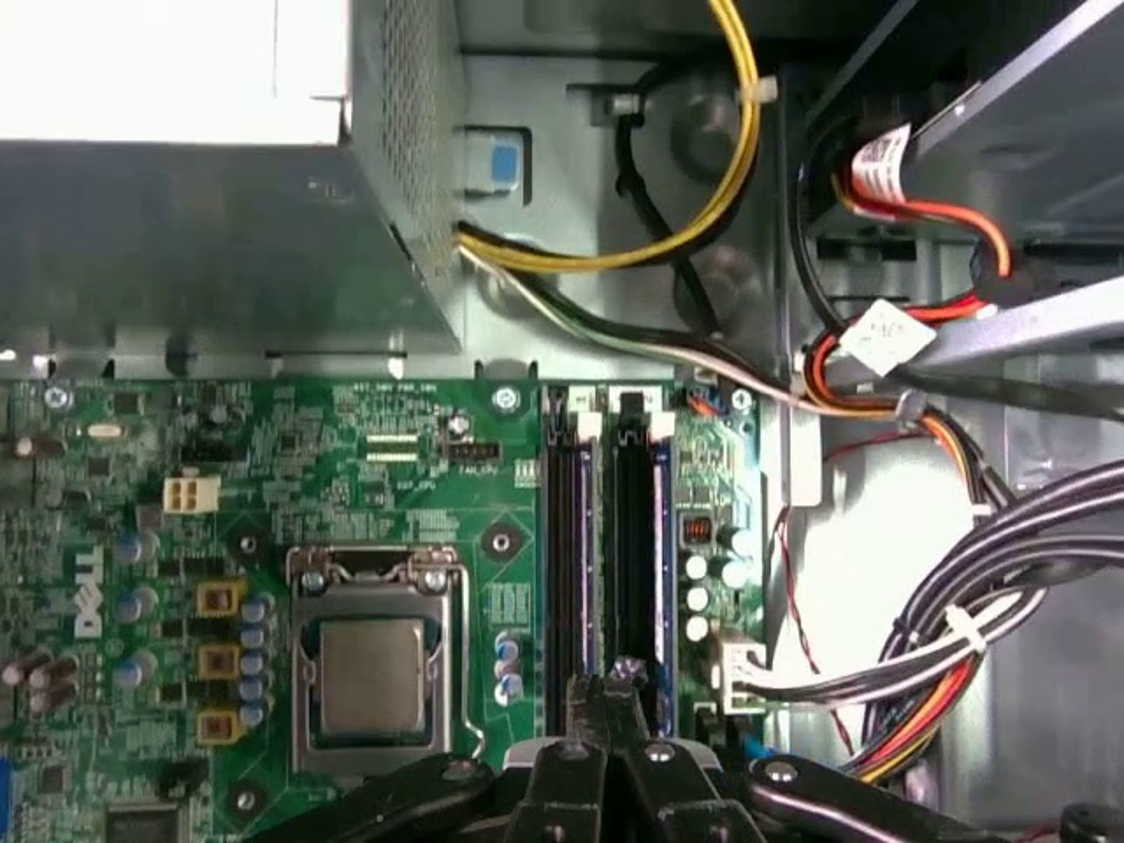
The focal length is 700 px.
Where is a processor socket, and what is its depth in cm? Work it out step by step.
Location: (373, 675)
Opposite edges: (373, 619), (373, 738)
Size in the image = 738 - 619 = 119 px
Real size ≈ 3.5 cm
Distance from the camera = focal length × real size / size in the image = 700 × 3.5 / 119 = 20.6 cm
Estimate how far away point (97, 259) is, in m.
0.112
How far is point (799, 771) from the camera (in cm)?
10.0
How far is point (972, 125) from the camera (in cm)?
14.7
